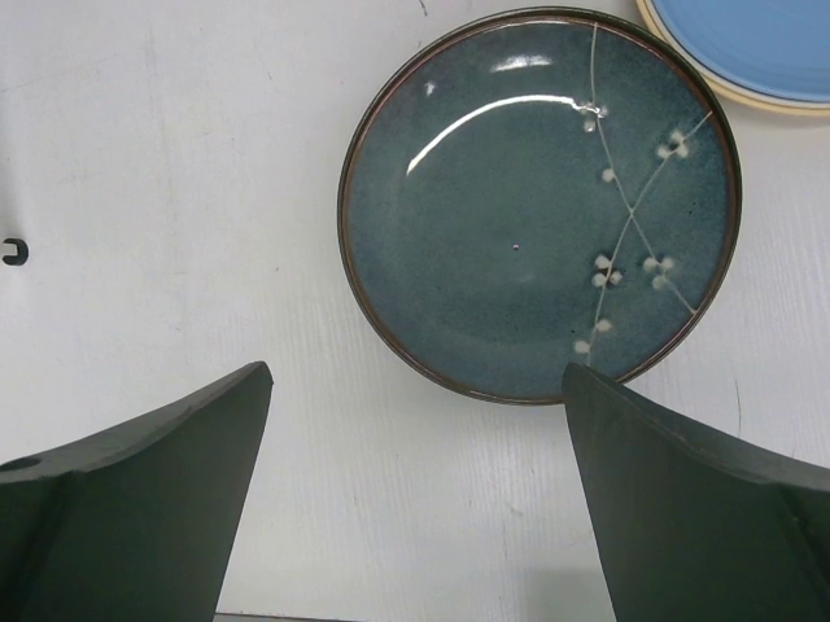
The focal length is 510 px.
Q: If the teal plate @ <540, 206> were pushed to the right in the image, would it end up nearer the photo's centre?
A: No.
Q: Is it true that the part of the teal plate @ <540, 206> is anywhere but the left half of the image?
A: Yes.
